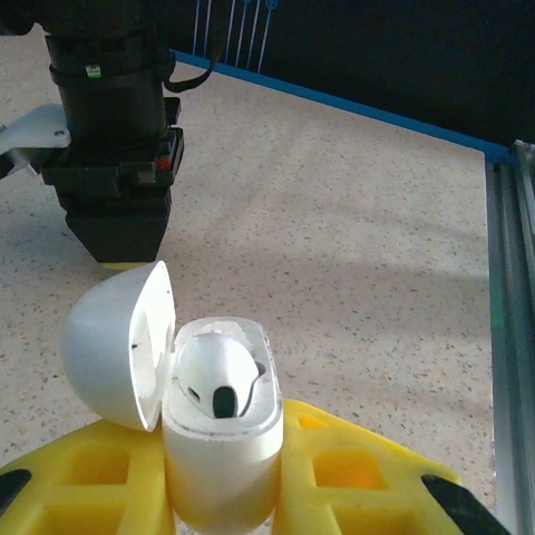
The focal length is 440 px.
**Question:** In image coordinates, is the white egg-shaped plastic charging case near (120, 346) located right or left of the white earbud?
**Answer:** left

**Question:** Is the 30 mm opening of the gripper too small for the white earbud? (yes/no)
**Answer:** no

